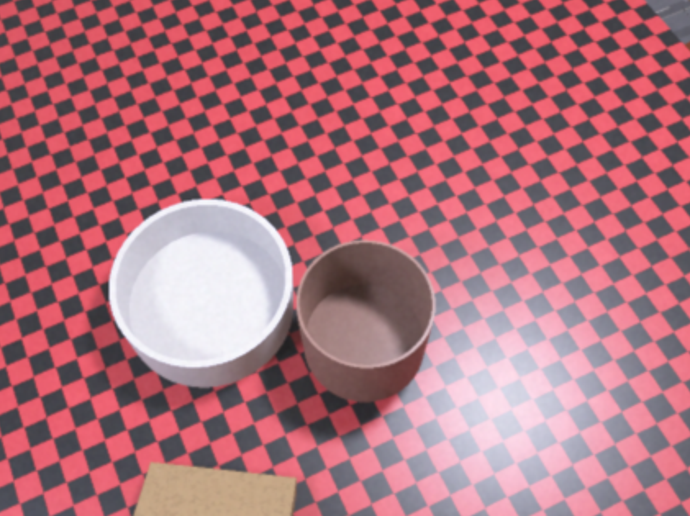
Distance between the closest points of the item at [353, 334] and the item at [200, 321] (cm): 0.8 cm
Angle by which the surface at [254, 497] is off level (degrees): 24°
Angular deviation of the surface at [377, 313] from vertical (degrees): 90°
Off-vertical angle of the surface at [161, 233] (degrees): 2°
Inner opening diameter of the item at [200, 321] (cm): 10.7 cm
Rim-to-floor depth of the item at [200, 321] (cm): 3.6 cm
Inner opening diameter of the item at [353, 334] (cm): 7.6 cm
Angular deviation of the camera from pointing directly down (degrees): 26°
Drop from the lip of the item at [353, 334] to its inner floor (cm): 5.8 cm
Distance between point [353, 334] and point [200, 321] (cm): 9.9 cm
